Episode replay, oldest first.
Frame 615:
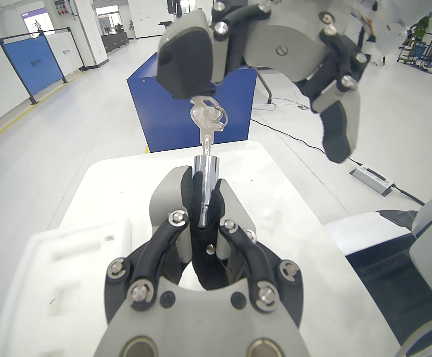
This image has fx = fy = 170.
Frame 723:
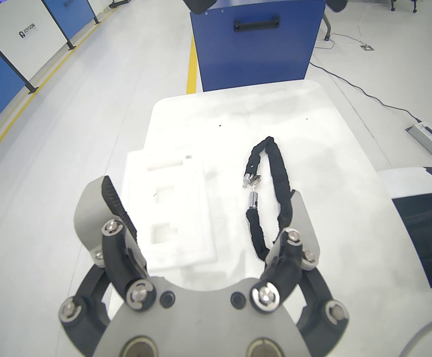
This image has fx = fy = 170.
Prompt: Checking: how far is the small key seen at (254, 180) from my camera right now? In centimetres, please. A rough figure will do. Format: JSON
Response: {"value_cm": 40}

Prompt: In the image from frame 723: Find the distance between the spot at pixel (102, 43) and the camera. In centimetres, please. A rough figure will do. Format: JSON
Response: {"value_cm": 273}

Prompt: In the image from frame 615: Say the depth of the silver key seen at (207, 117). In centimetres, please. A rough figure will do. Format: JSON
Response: {"value_cm": 14}

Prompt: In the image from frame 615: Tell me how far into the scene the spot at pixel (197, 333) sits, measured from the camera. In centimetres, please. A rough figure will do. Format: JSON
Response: {"value_cm": 5}

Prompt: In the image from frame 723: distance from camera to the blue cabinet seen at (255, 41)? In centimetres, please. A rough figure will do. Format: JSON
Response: {"value_cm": 55}

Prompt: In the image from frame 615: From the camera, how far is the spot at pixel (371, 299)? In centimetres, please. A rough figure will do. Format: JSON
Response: {"value_cm": 26}

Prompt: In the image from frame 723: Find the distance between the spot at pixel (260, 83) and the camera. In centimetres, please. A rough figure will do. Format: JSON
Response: {"value_cm": 66}

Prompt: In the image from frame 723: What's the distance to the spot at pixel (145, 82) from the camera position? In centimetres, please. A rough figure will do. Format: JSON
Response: {"value_cm": 186}

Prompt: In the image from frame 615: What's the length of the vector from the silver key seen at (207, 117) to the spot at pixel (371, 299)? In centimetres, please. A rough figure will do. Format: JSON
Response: {"value_cm": 38}

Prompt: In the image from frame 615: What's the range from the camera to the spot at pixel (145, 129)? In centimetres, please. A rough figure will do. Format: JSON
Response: {"value_cm": 59}

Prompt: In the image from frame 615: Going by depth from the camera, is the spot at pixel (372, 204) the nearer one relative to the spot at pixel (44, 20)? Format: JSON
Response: {"value": true}

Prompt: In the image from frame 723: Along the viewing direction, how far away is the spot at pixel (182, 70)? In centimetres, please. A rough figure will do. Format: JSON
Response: {"value_cm": 192}

